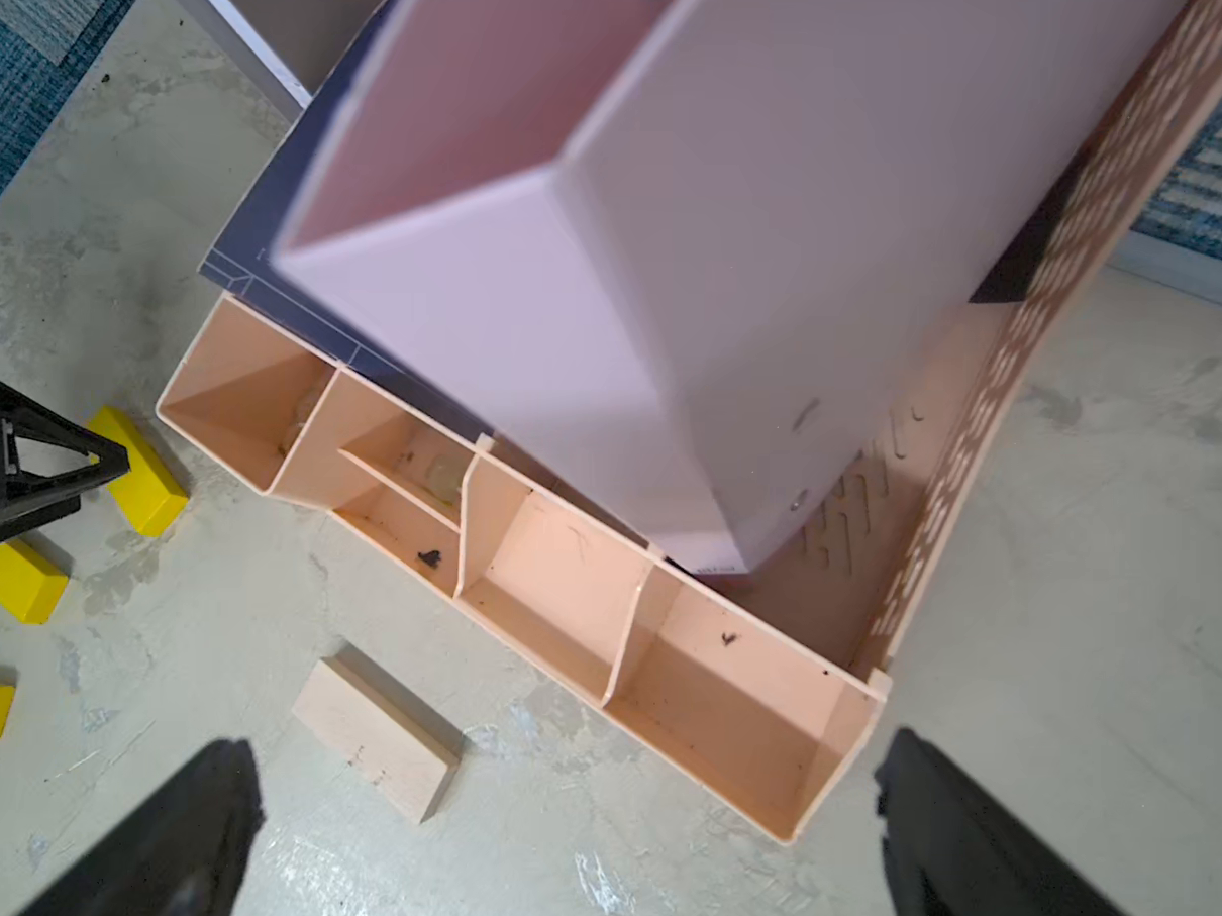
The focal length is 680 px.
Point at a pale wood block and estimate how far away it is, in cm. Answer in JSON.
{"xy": [404, 760], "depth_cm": 33.1}
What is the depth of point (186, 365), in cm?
33.3
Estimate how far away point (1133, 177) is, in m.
0.193
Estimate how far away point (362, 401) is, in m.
0.325
